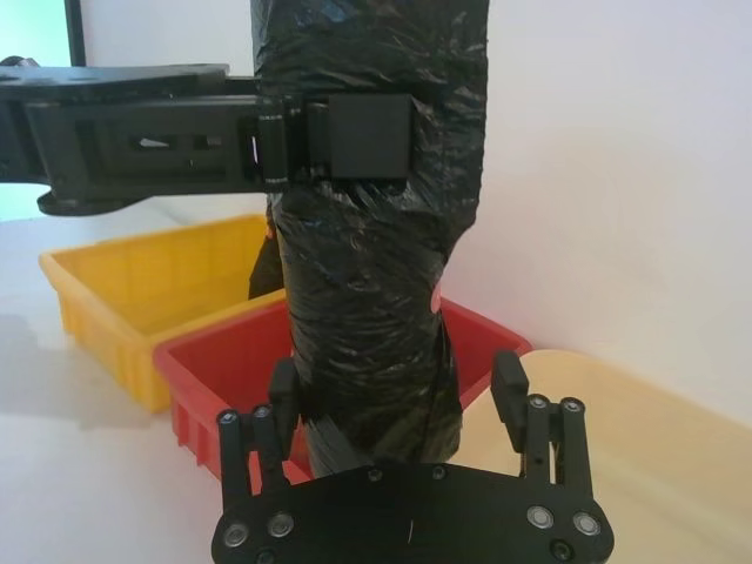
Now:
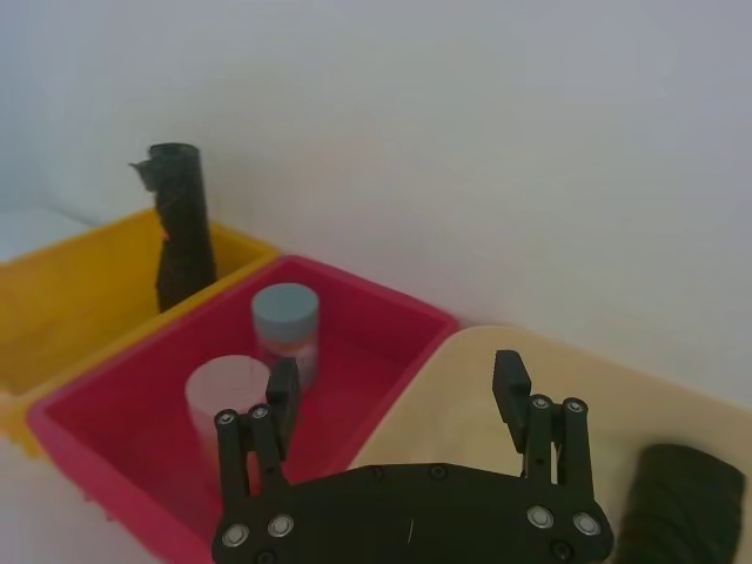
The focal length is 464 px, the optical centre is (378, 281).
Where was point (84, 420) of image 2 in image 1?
[191, 370]
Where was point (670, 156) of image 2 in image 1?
out of view
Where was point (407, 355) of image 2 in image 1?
[474, 371]
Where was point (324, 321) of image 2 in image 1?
hidden
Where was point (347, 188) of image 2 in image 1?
hidden
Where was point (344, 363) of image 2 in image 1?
hidden
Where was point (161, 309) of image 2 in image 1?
[250, 297]
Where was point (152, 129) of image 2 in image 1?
hidden
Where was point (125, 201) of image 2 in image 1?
[224, 208]
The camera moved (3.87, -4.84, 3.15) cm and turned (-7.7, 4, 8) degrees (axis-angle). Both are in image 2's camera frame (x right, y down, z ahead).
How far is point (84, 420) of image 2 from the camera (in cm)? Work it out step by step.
Same point in image 1: (191, 370)
Lens distortion: small
Corrected for the turn = (191, 370) rotated by (7.7, -4, -8) degrees = (167, 336)
Shift in y = 336 - 420 = -84 px
Pixels from centre = 336 - 281 = 55 px
Depth = (focal length * move down - pixels from centre * move ahead) / shift = (464 * (-4.84) - 55 * 3.15) / (-84) = (-2245.76 - 173.25) / (-84) = -2419.01 / (-84) = 28.8 cm
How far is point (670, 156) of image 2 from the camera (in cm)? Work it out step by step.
Same point in image 1: out of view, so can't triangulate
Depth ~ 25.2 cm
